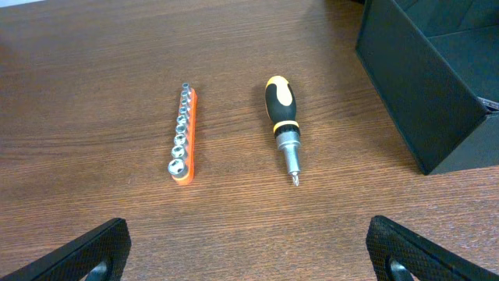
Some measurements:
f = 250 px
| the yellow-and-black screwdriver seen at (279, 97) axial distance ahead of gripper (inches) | 6.8 |
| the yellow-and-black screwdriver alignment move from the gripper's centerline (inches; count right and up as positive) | [1.2, 0.1] |
